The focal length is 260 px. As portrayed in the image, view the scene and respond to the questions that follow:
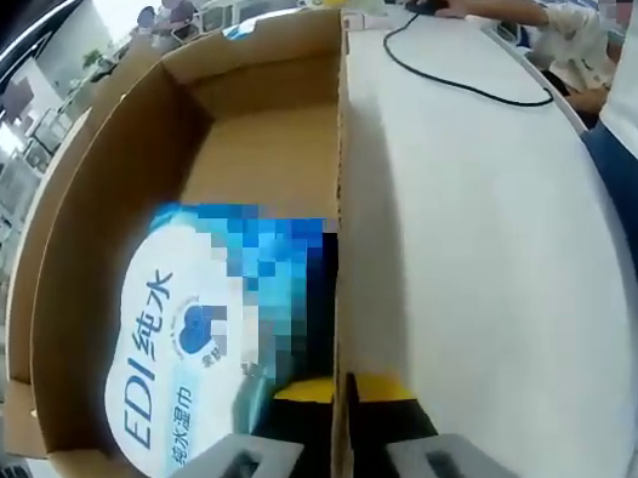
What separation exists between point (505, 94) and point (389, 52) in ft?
0.47

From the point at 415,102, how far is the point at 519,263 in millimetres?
160

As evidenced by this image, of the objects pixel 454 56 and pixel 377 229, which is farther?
pixel 454 56

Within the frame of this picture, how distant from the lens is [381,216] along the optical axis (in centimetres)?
15.1

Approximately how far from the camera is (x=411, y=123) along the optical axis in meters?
0.18

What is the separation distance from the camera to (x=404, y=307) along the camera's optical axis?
4.96 inches

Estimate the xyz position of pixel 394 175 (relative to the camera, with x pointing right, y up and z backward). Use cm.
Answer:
(5.0, 4.3, -16.2)

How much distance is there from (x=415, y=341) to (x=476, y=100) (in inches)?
9.05

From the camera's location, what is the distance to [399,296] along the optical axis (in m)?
0.13

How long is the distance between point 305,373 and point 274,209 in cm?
10.3

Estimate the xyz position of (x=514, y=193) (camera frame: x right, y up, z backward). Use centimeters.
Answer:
(13.9, 3.7, -14.3)

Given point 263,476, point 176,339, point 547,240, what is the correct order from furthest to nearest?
1. point 547,240
2. point 176,339
3. point 263,476

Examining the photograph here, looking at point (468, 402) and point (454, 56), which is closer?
point (468, 402)

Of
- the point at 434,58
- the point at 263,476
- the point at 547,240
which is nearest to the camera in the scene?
the point at 263,476

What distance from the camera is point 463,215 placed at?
14.2 centimetres

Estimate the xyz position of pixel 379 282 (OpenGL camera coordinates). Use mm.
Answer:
(32, -23, -134)

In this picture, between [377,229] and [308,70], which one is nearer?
[377,229]

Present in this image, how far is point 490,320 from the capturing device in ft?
0.37

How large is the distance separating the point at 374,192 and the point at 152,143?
171 millimetres

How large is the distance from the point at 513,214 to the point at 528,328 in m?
0.08

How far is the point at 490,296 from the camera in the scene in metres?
0.12

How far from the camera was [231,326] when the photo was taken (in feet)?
0.24

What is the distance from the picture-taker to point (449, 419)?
0.313ft
